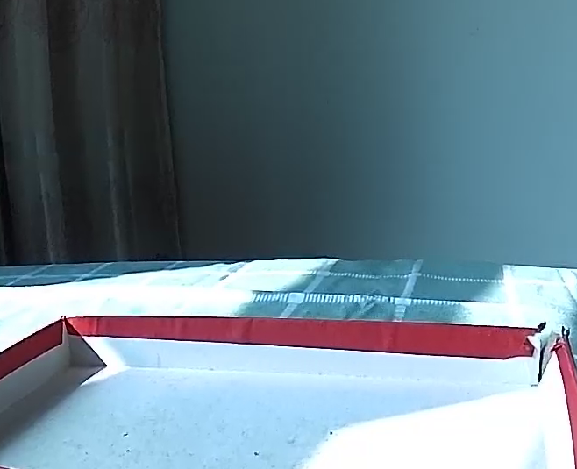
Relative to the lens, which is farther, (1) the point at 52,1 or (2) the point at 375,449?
(1) the point at 52,1

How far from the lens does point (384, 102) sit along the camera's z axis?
1221 millimetres

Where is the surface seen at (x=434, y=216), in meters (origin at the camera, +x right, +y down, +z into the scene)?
(0.270, -0.037, 1.209)

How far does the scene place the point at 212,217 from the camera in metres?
1.451

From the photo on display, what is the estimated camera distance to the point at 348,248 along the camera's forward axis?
1307mm

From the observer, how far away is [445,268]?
2.136 ft

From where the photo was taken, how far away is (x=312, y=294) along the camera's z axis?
0.547 metres

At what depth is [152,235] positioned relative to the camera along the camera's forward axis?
147.8 cm

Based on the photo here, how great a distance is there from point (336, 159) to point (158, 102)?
44.2cm

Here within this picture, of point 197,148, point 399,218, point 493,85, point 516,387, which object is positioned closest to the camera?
point 516,387

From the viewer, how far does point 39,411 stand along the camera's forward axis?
35.8cm

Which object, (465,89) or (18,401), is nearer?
(18,401)

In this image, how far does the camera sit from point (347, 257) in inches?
51.55

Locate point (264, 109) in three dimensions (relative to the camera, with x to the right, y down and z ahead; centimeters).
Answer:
(-5.1, -26.1, 134.8)

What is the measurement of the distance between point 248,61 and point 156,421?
3.654 ft

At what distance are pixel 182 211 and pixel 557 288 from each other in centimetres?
104.2

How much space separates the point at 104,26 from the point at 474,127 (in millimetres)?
773

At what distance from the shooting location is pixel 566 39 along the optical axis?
1031 millimetres

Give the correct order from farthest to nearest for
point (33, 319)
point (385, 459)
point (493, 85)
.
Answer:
point (493, 85)
point (33, 319)
point (385, 459)

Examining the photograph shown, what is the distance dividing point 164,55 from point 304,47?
1.155 feet

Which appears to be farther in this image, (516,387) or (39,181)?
(39,181)

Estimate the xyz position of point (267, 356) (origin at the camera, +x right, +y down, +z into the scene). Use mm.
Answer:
(-13, 74, 395)

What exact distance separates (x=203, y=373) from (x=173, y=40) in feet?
3.874
